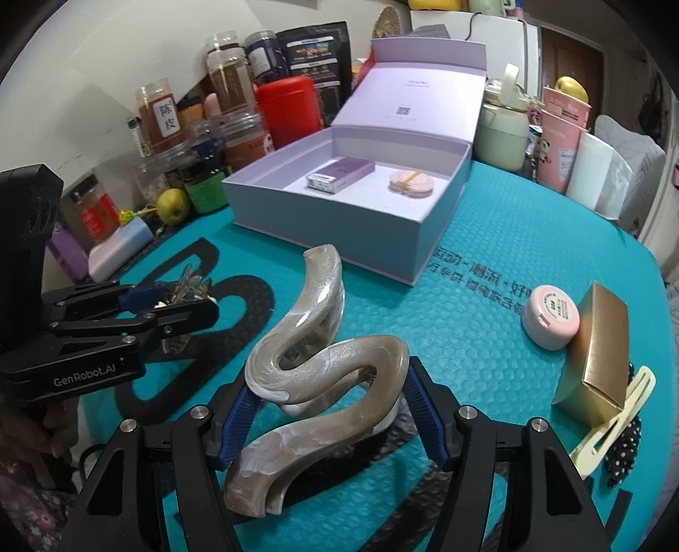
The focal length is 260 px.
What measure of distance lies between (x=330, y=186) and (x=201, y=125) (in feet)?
0.832

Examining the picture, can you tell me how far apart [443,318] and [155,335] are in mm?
180

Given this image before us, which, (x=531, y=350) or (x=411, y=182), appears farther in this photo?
(x=411, y=182)

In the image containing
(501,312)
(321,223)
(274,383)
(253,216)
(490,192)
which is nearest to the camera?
(274,383)

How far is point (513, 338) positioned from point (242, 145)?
0.386 metres

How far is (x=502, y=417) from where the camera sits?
11.9 centimetres

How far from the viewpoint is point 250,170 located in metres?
0.279

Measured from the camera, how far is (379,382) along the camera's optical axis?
8.6cm

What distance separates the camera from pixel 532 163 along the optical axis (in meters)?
0.385

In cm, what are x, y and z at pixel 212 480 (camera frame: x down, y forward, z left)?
(4.9, 4.9, 3.1)

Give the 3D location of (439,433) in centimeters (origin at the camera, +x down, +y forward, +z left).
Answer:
(4.3, 6.6, -3.2)

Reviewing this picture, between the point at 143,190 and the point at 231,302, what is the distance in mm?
339

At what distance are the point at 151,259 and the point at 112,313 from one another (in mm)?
176

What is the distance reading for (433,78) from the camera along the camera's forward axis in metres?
0.310

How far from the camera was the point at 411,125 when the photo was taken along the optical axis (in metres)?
0.302

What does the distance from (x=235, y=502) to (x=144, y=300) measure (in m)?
0.148

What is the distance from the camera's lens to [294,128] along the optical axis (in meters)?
0.346

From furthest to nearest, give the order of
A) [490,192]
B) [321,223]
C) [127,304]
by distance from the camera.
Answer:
[490,192] > [321,223] > [127,304]

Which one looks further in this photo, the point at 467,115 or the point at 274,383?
the point at 467,115

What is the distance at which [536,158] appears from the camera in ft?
1.345

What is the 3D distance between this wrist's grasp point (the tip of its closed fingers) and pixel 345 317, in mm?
58

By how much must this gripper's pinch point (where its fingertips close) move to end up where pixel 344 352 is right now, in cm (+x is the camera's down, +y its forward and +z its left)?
(-1.4, -3.6, -0.3)

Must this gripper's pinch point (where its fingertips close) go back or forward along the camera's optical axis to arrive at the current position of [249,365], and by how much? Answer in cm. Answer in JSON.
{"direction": "back", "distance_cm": 3.7}

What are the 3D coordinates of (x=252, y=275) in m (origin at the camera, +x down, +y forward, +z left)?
(-0.013, 0.227, 0.074)

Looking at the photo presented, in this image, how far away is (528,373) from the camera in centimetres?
13.3

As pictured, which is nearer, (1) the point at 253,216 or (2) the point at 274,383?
(2) the point at 274,383

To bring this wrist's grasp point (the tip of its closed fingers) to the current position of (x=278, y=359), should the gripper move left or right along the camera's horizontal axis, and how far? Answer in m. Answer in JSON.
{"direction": "left", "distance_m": 0.022}
